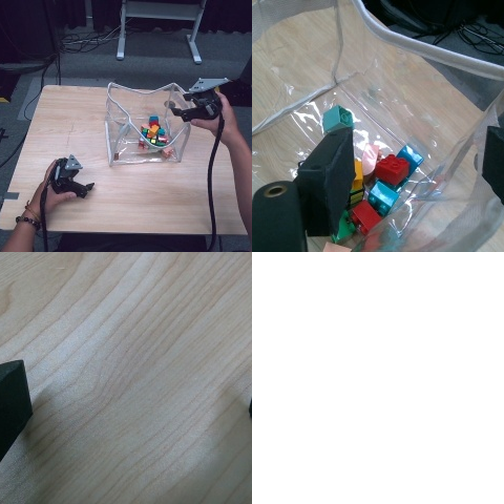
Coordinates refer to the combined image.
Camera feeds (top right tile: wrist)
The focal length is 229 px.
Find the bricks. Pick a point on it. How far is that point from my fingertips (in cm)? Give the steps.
Where the fingertips would meet: pixel (417, 139), depth ≈ 11.2 cm
Bricks: pixel (391, 169), depth ≈ 27.7 cm
Forward = object depth - fingertip depth = 27.7 - 11.2 = 16.5 cm
Right of the fingertips ≈ -1.9 cm
Down from the fingertips ≈ 4.6 cm
Total distance = sqrt(forward^2 + right^2 + down^2) = sqrt(16.5^2 + (-1.9)^2 + 4.6^2) = 17.2 cm
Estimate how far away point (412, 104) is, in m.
0.399
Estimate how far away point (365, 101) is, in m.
0.380
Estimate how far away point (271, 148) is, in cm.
30.2
